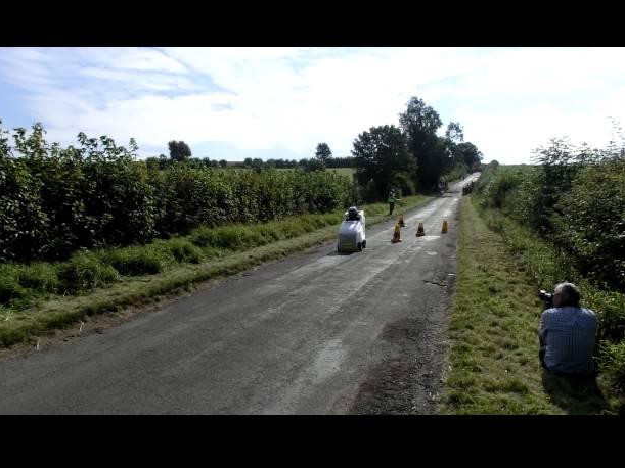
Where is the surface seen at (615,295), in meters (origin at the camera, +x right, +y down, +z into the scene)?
(4.66, 0.95, 6.76)

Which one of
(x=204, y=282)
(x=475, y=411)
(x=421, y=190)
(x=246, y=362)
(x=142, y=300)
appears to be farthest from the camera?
(x=421, y=190)

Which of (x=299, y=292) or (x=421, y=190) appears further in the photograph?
(x=421, y=190)

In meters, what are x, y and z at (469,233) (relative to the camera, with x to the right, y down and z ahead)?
(7.76, -0.03, 21.70)

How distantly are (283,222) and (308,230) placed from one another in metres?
1.54

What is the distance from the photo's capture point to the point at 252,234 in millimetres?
16810

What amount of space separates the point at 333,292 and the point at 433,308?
228 centimetres

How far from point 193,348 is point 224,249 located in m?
8.61

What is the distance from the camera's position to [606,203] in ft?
27.8

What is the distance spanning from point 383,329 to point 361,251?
8.88m

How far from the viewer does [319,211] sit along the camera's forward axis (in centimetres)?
2945

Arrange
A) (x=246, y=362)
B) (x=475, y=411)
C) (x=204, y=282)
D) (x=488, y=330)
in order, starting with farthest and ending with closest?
(x=204, y=282) > (x=488, y=330) > (x=246, y=362) > (x=475, y=411)

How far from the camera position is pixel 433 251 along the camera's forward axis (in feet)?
54.8

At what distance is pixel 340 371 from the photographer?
5841 mm

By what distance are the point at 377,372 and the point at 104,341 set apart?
427 cm

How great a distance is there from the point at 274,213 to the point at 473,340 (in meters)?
16.5

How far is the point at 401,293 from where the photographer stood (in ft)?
33.5

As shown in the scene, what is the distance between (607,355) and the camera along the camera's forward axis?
5494 millimetres

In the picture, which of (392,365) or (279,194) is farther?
(279,194)

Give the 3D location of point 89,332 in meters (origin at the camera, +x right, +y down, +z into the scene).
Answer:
(-3.74, 1.66, 7.31)

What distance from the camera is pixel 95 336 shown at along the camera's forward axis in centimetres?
713

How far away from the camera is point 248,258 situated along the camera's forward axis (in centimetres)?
1387

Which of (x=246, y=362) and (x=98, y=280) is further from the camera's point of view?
(x=98, y=280)
